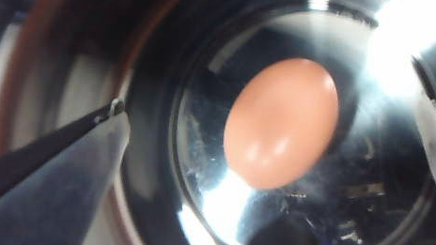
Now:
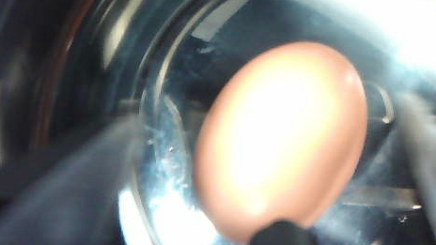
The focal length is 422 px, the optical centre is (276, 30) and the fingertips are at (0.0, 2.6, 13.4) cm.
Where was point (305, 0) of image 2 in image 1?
[295, 33]
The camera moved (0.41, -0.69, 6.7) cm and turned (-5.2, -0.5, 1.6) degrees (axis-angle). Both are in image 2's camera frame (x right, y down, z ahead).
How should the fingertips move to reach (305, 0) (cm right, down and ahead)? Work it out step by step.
In image 1: (295, 33)
Lens distortion: small
Without the rotation = (295, 33) rotated by (5.2, 0.5, -1.6) degrees = (298, -6)
Shift in x = 298 - 305 = -7 px, too small to triangulate
Depth ≈ 17.6 cm
Right of the camera = (x - centre x) · depth / focal length = (305 - 276) · 17.6 / 422 = 1.2 cm
Down from the camera = (y - centre y) · depth / focal length = (0 - 30) · 17.6 / 422 = -1.3 cm
Offset = (right, down, depth) - fingertips = (1.2, -1.3, 17.6) - (0.0, 2.6, 13.4) = (1.2, -3.9, 4.2) cm
Is that point where the fingertips would close? no
